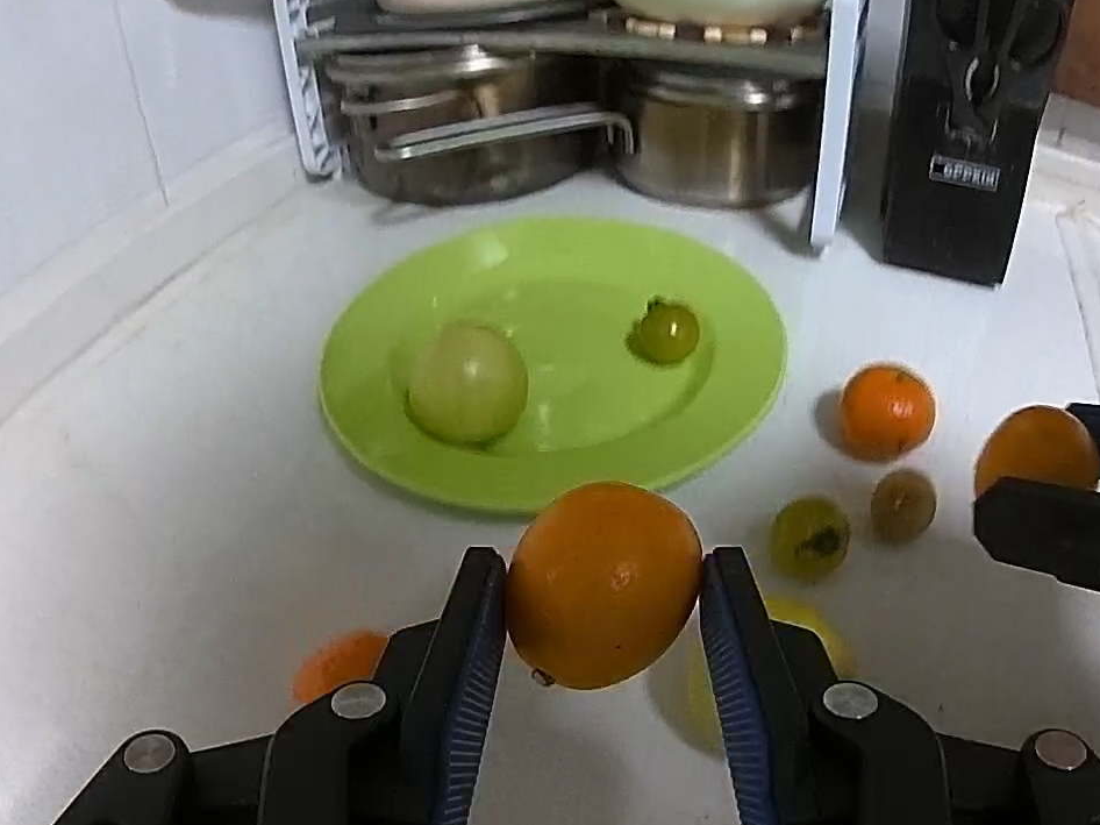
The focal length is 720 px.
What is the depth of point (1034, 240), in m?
0.444
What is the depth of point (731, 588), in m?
0.103
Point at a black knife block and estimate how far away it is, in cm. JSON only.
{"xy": [988, 28], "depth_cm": 29.4}
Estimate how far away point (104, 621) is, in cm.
22.9
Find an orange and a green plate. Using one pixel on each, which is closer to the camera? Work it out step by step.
Orange: pixel (607, 563), depth ≈ 10.9 cm
Green plate: pixel (568, 285), depth ≈ 39.3 cm
Depths: 10.9 < 39.3
Closer to the camera: orange
